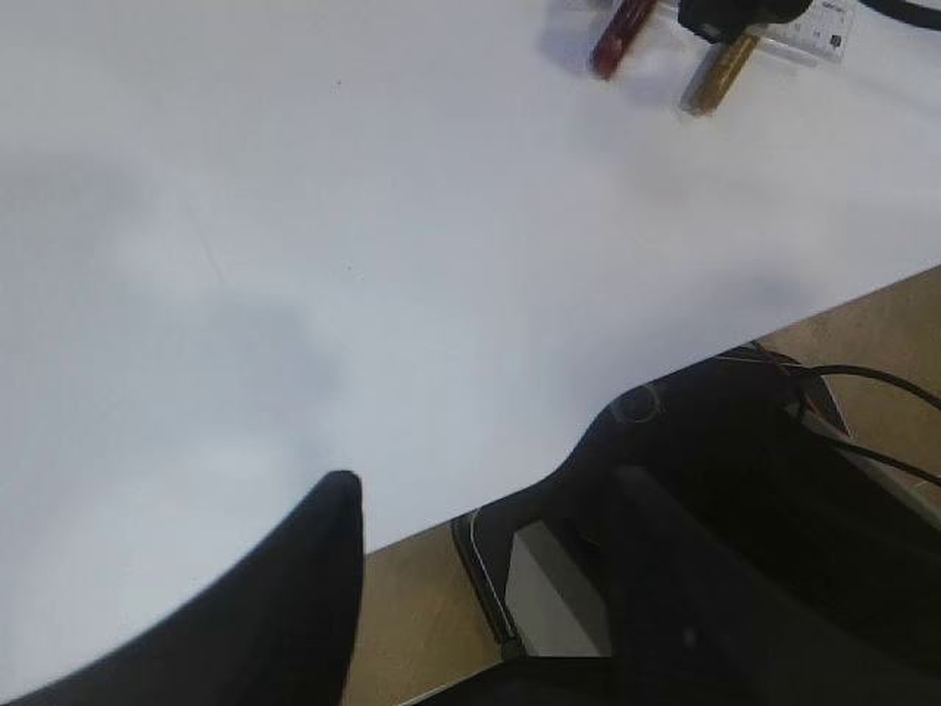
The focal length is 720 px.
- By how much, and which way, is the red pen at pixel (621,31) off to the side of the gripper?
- My estimate is 2.7 inches right.
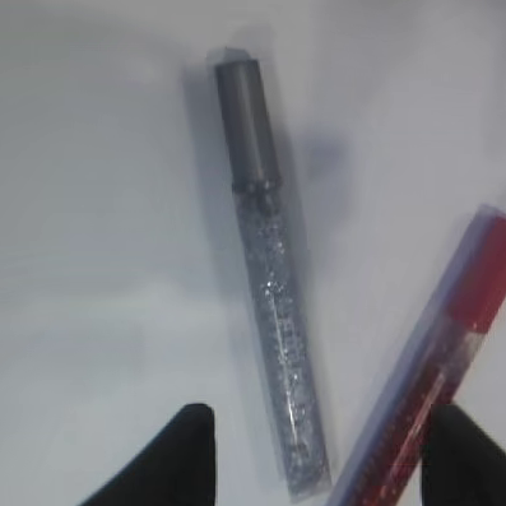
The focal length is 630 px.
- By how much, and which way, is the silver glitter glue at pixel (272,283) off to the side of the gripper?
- My estimate is 0.5 inches left.
